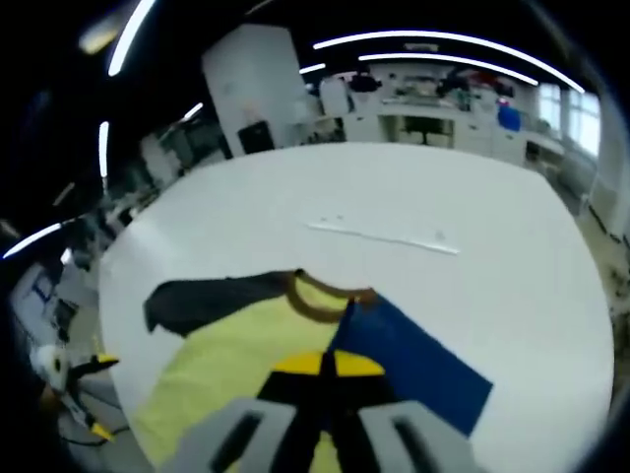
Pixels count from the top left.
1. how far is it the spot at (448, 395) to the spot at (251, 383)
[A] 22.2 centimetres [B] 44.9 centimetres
A
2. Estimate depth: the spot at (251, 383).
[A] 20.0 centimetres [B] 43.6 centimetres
A
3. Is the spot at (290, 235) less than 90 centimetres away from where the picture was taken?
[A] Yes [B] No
A
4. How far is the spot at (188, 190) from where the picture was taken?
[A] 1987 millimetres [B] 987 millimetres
B
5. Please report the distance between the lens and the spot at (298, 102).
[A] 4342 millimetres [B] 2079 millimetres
B
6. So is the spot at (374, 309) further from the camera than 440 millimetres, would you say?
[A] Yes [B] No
B
